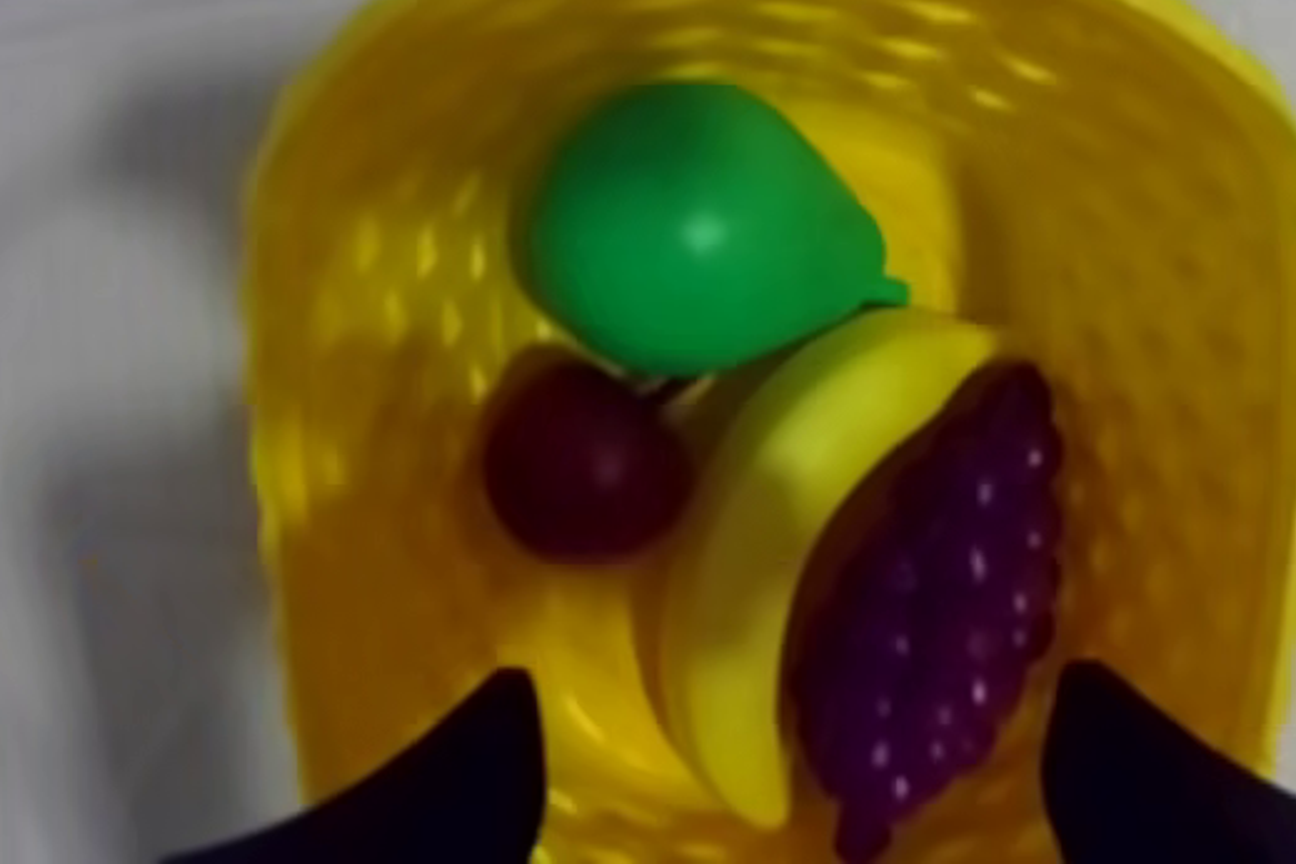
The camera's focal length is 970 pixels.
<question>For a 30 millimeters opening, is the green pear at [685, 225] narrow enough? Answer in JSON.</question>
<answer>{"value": false}</answer>
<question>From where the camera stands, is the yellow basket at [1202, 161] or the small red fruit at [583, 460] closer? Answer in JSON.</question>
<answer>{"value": "yellow basket"}</answer>
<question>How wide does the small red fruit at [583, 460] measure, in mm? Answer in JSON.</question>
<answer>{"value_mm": 47}</answer>
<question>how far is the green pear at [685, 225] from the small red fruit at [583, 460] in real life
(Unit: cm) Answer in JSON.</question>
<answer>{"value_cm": 5.9}</answer>
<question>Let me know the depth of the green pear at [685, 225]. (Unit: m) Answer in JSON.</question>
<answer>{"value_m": 0.195}</answer>
